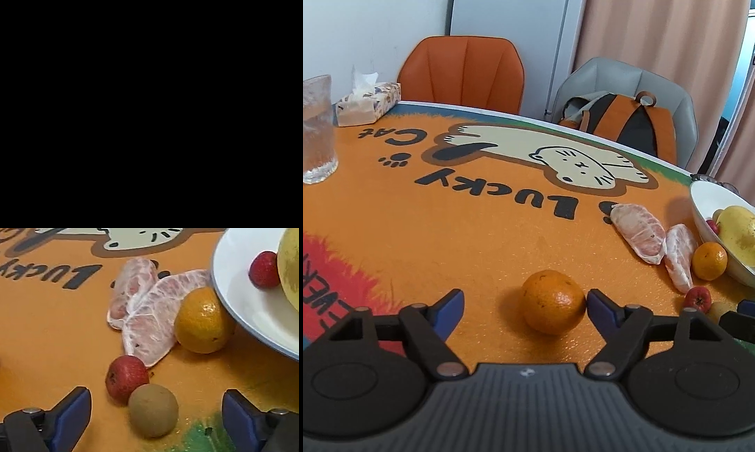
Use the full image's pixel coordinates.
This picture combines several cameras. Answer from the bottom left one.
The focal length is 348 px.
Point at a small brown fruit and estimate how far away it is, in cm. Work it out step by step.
Location: (153, 409)
Edge pixels: (153, 383), (153, 439)
Size in the image = 439 − 383 = 56 px
Real size ≈ 2.9 cm
Distance = focal length × real size / size in the image = 348 × 2.9 / 56 = 18.0 cm
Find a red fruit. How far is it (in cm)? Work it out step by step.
Location: (265, 269)
Edge pixels: (261, 252), (265, 289)
Size in the image = √((265 − 261)² + (289 − 252)²) = 37 px
Real size ≈ 2.5 cm
Distance = focal length × real size / size in the image = 348 × 2.5 / 37 = 23.5 cm
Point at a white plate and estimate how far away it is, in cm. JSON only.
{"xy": [243, 296], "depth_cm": 20.5}
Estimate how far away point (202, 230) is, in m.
0.344
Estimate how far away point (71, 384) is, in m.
0.221
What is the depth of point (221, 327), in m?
0.190
